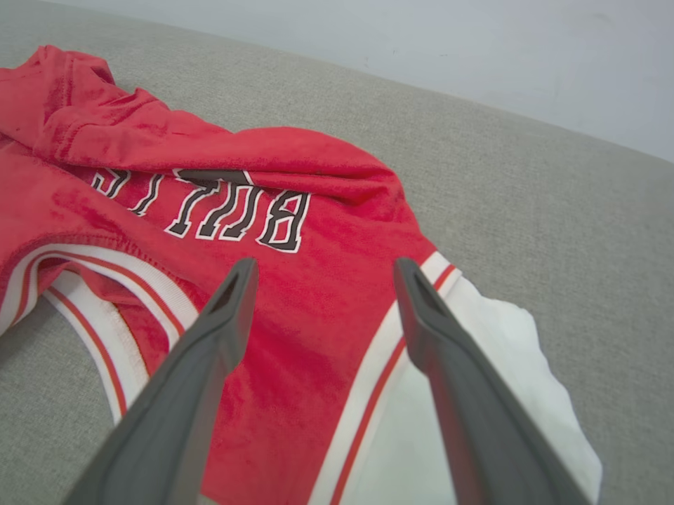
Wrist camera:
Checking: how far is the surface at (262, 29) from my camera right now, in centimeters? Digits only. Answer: 54.8
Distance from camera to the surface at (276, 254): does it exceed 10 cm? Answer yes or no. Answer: Yes
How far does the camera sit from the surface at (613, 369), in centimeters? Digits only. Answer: 20.0
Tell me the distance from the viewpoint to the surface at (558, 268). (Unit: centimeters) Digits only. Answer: 23.7
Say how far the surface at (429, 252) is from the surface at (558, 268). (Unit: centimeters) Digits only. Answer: 10.3
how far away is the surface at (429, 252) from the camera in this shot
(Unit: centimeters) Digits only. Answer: 20.3
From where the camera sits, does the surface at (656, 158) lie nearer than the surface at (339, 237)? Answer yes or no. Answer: No
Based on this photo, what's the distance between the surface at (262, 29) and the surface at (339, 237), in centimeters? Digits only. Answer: 50.5
